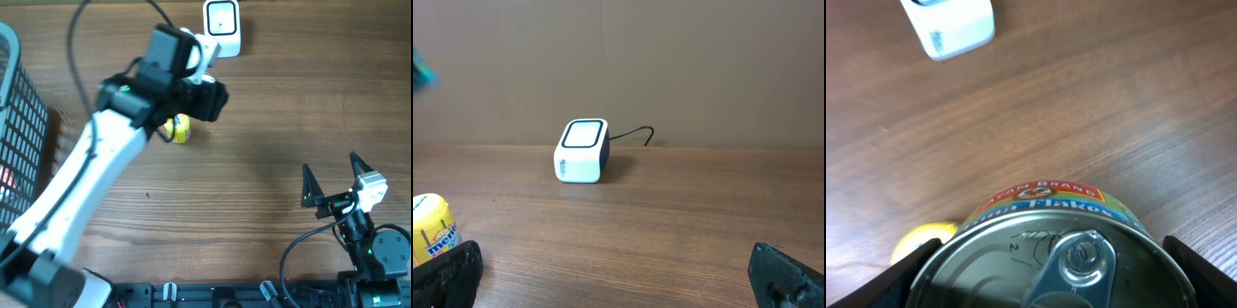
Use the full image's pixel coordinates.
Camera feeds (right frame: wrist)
**Compared with the spot at pixel (910, 13), is the can seen at (1046, 235) closer to the camera? Yes or no?**
yes

**Tell me how far into the scene the spot at pixel (830, 160) sits, measured from the camera.**
The depth of the spot at pixel (830, 160) is 32.0 centimetres.

**How do the spot at pixel (1096, 108) and the spot at pixel (927, 20) compare, which is closer to the camera?**
Between the spot at pixel (1096, 108) and the spot at pixel (927, 20), the one more in the foreground is the spot at pixel (927, 20).

**Could you estimate how far the spot at pixel (1142, 200) is from the camera?**
From where the picture was taken, the spot at pixel (1142, 200) is about 35.3 centimetres away.

**how far away is the spot at pixel (846, 60) from the camera in this shot**
The camera is separated from the spot at pixel (846, 60) by 34.5 centimetres.

**Range to the spot at pixel (1052, 19)?**
The spot at pixel (1052, 19) has a depth from the camera of 39.3 centimetres.

